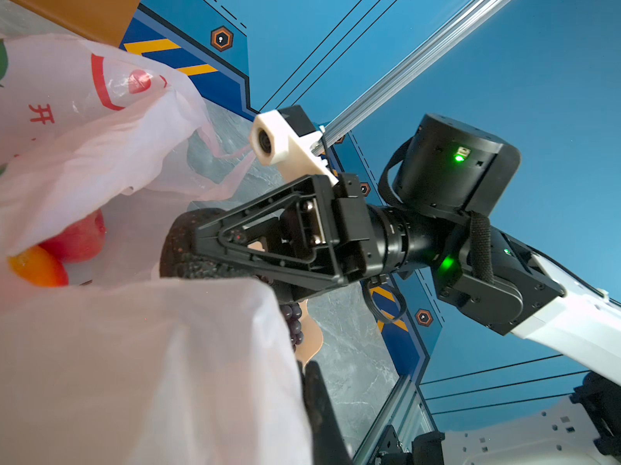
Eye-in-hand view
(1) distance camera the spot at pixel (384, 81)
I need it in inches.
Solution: Approximately 30.2 inches.
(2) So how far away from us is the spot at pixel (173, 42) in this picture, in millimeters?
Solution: It's 465 millimeters away.
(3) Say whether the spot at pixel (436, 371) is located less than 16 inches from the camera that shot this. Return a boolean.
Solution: False
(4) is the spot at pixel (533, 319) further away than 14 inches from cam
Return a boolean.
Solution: False
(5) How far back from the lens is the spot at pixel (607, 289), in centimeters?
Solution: It's 55.4 centimeters away.
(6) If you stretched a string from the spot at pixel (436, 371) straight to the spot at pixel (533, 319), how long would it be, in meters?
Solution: Around 0.610 meters.
